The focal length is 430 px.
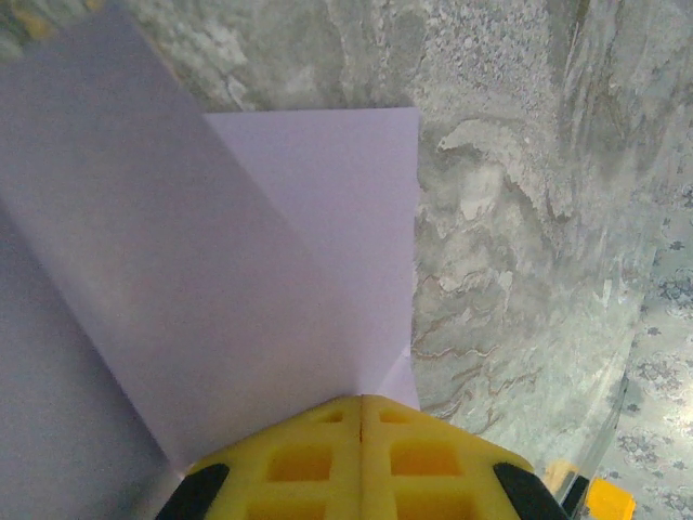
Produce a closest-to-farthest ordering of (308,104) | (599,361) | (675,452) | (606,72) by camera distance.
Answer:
(308,104) → (606,72) → (599,361) → (675,452)

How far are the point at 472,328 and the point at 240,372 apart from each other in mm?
89

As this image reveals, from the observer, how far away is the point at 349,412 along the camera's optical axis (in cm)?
8.1

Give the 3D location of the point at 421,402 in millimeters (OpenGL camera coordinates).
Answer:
(20, -41, -122)

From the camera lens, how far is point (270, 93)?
6.2cm

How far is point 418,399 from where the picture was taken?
0.120 meters

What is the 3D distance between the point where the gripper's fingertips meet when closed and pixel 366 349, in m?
0.016

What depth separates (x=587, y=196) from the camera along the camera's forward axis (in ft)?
0.663

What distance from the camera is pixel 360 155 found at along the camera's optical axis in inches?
3.05

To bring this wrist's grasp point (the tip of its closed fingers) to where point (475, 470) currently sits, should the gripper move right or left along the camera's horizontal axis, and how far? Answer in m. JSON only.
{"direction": "right", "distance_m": 0.017}

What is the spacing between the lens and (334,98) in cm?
7.1

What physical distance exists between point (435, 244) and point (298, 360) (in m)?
0.048

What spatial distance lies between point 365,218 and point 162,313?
0.041 meters

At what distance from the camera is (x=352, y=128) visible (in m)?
0.075

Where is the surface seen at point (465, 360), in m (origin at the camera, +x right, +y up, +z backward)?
(0.037, -0.032, -0.138)

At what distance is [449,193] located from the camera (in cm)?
10.6

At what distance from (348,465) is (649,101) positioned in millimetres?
296

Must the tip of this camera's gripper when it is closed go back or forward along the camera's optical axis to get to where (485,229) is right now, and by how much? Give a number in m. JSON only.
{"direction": "forward", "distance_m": 0.034}

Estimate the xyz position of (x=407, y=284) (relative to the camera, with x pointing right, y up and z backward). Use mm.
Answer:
(13, -6, -100)

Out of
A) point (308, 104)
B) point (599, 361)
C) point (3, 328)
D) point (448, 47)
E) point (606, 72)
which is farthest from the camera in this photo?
point (599, 361)

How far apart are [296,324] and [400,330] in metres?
0.035

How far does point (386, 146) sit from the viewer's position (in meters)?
0.083

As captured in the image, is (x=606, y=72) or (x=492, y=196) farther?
(x=606, y=72)

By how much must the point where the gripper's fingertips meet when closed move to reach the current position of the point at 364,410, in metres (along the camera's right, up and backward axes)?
(0.001, 0.006, 0.011)

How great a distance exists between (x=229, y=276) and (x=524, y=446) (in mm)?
221

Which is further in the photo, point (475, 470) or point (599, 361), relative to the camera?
point (599, 361)

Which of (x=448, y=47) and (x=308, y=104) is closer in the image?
(x=308, y=104)
